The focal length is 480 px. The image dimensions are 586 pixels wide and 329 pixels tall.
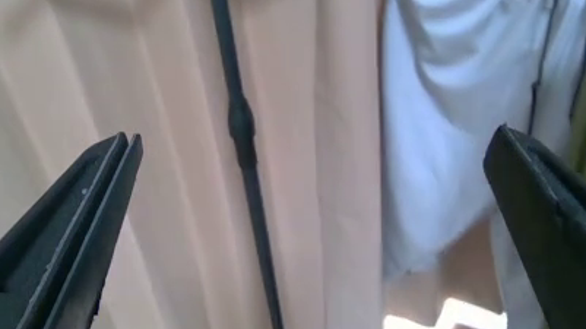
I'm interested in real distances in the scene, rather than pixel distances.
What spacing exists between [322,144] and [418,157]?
0.170 metres

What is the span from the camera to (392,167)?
855 mm

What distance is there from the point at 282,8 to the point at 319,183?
34.2 centimetres

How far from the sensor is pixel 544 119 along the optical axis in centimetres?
66.8

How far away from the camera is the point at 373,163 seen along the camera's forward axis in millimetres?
854

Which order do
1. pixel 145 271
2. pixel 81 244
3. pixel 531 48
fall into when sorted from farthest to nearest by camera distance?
pixel 145 271 → pixel 531 48 → pixel 81 244

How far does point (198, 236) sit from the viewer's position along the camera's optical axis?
954 millimetres

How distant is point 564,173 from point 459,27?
0.602m

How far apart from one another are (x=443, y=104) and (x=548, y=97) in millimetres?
158

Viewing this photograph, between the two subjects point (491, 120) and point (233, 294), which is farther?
point (233, 294)

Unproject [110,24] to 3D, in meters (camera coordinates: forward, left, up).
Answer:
(0.689, 0.267, 0.205)

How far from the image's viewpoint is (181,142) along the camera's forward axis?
830 mm

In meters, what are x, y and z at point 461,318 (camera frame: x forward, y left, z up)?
(1.235, -0.424, -0.390)

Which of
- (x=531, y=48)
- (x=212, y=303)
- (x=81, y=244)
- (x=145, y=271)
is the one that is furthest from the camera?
(x=212, y=303)

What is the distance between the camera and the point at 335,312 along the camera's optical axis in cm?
110.2

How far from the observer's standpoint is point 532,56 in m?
0.647

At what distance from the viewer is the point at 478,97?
733mm

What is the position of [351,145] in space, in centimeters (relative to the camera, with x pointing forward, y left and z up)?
(83.3, -9.8, 3.3)

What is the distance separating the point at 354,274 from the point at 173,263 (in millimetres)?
372

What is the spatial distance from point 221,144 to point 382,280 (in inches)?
18.43

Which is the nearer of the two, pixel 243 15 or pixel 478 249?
pixel 243 15

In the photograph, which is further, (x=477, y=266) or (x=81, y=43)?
(x=477, y=266)

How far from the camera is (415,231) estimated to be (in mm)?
903
